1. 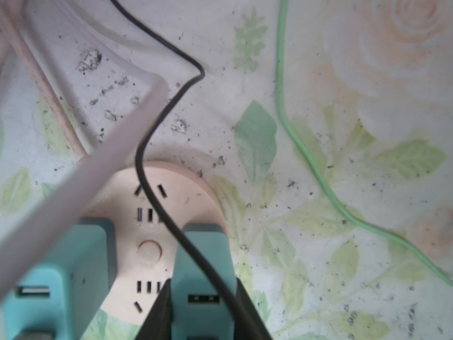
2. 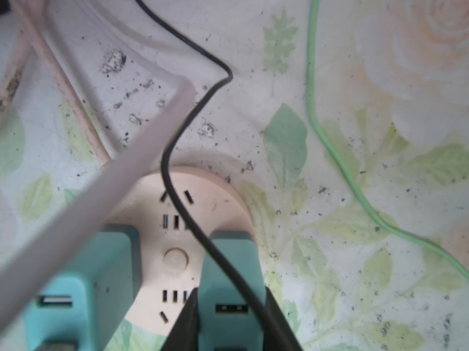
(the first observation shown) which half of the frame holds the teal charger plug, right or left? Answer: Left.
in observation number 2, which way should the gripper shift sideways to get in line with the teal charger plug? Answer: Left.
